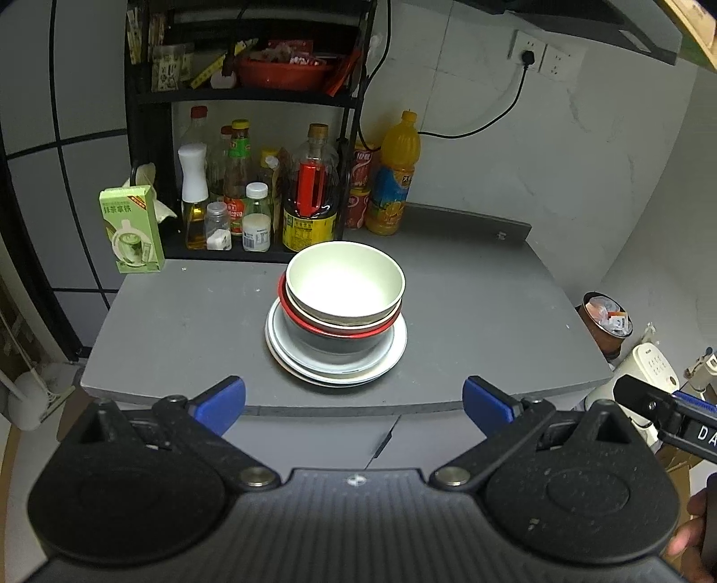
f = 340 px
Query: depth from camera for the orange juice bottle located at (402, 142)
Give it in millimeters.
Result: About 597 millimeters.
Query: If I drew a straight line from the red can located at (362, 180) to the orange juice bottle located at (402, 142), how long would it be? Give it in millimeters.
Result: About 118 millimeters.
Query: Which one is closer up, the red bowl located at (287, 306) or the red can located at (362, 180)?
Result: The red bowl.
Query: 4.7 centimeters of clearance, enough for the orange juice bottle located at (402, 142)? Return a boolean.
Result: False
